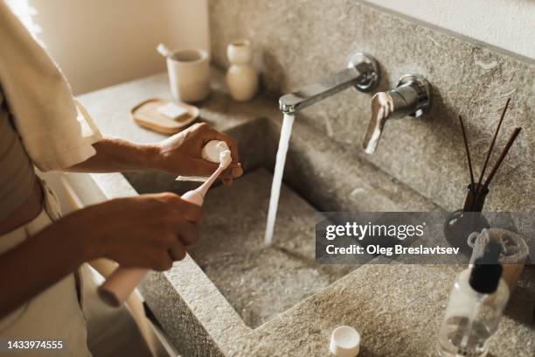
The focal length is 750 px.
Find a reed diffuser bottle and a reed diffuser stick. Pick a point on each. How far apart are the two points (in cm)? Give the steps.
Reed diffuser bottle: pixel (475, 194), depth: about 100.7 cm
Reed diffuser stick: pixel (490, 150), depth: about 101.0 cm
Gap across the image: about 6.2 cm
Depth gap = 101.0 - 100.7 = 0.3 cm
Straight-line distance = sqrt(gap across the image^2 + depth gap^2) = sqrt(6.2^2 + 0.3^2) = 6.2 cm
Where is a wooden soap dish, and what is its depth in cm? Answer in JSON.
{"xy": [160, 120], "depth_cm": 130.2}
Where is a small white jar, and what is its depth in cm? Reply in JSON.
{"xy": [241, 71], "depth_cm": 135.4}
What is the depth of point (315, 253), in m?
1.207
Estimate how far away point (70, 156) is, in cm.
97.2
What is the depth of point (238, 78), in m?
1.359
